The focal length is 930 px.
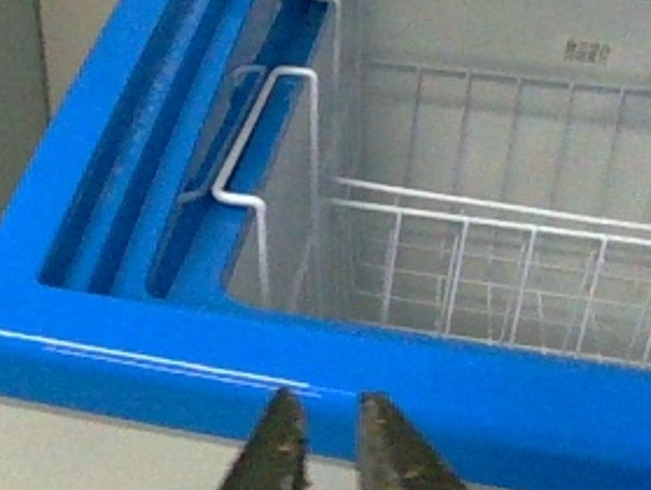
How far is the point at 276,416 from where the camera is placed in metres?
0.09

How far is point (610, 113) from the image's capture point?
2.517 feet

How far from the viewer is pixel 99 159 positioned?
305 mm

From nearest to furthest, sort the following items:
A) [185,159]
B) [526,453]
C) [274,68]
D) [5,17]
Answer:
[526,453], [185,159], [274,68], [5,17]

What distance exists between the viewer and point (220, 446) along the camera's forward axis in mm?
262

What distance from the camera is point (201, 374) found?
24.8 centimetres

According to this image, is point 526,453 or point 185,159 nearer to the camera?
point 526,453

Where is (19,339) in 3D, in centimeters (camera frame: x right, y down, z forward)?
(-8.5, 2.6, 25.2)

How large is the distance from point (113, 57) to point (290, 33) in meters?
0.20

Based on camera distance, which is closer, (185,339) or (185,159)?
(185,339)

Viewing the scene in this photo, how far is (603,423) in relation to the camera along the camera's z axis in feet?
0.79

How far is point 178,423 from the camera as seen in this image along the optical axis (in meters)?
0.26

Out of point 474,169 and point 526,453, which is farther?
point 474,169

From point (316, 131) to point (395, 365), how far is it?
28.1 centimetres

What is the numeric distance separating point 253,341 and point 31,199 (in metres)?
0.09

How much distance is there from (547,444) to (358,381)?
1.94 inches

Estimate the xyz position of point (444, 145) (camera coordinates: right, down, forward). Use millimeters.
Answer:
(100, -85, 805)

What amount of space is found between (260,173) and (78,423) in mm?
159

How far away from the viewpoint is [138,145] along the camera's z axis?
12.74 inches

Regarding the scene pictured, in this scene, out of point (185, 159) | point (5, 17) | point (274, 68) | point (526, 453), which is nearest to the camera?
point (526, 453)

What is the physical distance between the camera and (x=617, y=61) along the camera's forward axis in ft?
2.43

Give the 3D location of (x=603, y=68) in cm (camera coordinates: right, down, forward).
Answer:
(21.6, -13.8, 74.6)

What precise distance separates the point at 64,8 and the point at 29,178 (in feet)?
2.04
